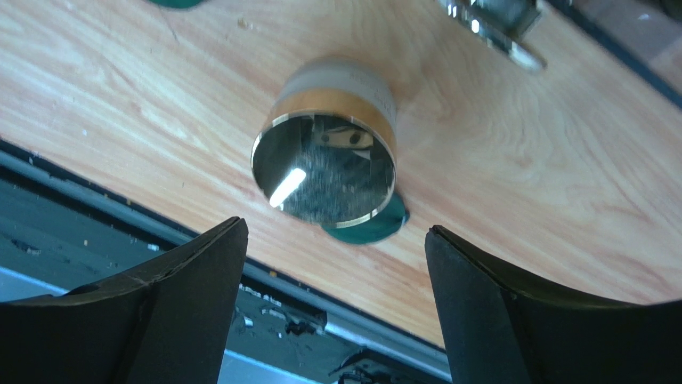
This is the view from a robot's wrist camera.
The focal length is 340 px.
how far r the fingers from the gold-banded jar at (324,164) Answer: 0.036 meters
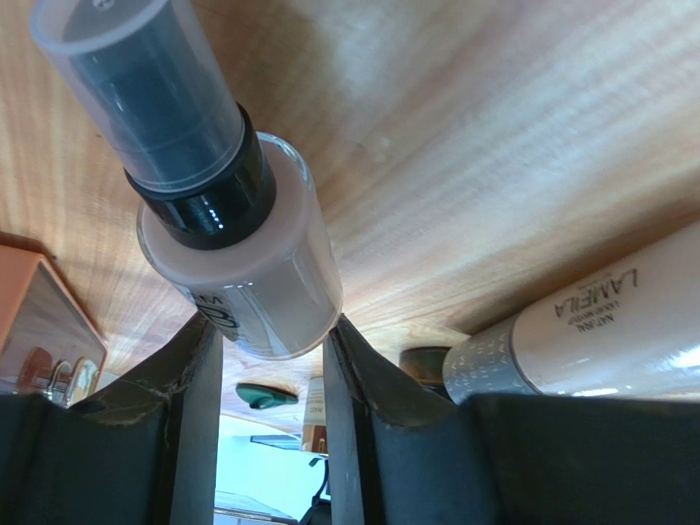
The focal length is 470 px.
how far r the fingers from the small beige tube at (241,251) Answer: 0.070 meters
